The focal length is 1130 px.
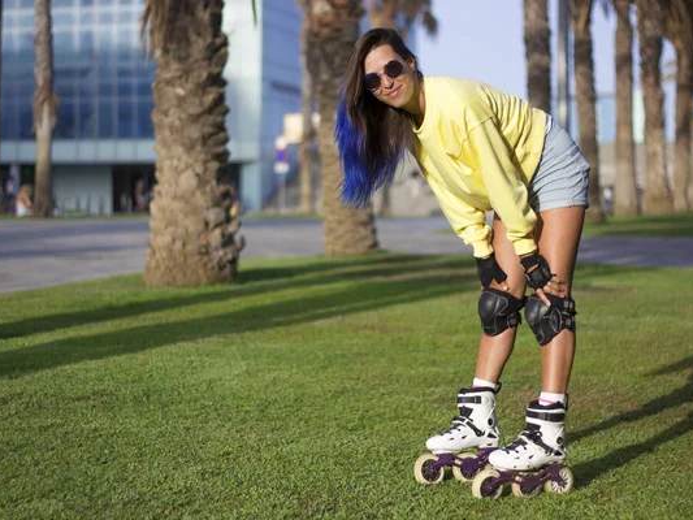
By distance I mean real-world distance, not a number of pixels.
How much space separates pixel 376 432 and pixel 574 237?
4.53 feet

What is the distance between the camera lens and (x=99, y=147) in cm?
6234

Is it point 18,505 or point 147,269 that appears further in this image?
point 147,269

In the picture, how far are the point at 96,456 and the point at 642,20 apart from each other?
29.9 meters

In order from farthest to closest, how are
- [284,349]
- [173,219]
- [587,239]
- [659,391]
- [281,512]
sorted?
[587,239], [173,219], [284,349], [659,391], [281,512]

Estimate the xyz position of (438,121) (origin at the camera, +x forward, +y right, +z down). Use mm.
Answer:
(3926, 322, -483)

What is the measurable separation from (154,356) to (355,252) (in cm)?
959

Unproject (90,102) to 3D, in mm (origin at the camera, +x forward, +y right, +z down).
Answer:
(62412, -14146, -8726)

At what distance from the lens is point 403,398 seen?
577cm

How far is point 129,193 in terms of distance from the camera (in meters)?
65.2

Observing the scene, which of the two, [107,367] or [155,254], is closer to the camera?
[107,367]

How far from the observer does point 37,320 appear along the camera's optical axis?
876cm

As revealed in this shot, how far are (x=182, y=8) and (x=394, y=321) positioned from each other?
4920 millimetres

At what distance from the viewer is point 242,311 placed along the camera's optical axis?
971 cm

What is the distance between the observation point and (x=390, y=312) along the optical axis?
383 inches

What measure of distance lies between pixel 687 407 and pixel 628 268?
9120 mm

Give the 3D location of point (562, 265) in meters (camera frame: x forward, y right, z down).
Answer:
(4.09, 0.79, 0.02)

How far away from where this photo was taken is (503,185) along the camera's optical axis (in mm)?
3874

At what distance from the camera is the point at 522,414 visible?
211 inches

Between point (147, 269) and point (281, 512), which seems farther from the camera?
point (147, 269)

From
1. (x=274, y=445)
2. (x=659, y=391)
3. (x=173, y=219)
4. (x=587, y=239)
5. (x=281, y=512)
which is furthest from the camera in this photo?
(x=587, y=239)

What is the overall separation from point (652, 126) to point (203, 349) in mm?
27627

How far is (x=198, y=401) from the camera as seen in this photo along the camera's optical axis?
564 centimetres
